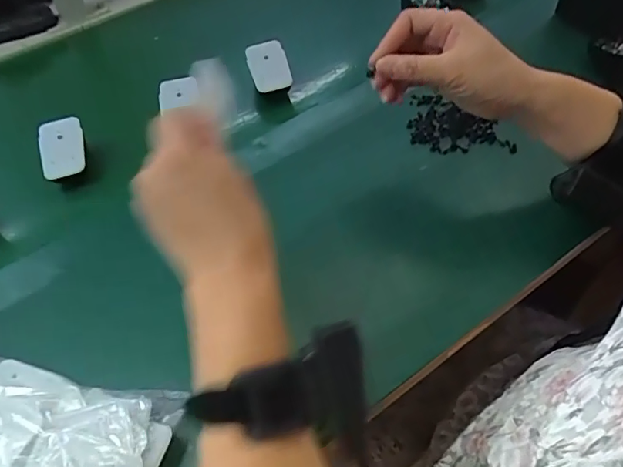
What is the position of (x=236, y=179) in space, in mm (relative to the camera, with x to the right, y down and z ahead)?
(-44, -32, 285)

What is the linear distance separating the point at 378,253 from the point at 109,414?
0.27 meters

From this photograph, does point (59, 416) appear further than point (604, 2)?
No

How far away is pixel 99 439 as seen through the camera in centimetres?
31.3

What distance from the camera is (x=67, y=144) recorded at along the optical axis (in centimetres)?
49.3

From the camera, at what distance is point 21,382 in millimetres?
351

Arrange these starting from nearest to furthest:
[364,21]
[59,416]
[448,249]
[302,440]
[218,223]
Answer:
[302,440] < [218,223] < [59,416] < [448,249] < [364,21]

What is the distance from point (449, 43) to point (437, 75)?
27 millimetres

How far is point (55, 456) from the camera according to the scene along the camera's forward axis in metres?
0.30

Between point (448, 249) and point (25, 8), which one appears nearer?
point (448, 249)

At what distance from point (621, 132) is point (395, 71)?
17.3 cm

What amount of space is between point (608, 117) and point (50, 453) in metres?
0.46

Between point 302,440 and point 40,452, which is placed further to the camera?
point 40,452

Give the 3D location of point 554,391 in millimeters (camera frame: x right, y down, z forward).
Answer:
(173, 113, 358)

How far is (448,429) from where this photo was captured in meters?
0.45

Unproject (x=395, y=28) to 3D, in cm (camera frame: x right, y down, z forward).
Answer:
(6.4, -15.7, 37.7)

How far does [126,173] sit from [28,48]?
0.25 meters

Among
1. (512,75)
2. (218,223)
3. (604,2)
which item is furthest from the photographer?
(604,2)

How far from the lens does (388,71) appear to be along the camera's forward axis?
0.39 meters

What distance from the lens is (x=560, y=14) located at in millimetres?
584

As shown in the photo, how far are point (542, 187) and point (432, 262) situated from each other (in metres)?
0.12

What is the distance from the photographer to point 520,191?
46.6 cm

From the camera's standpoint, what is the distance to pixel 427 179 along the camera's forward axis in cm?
48.6
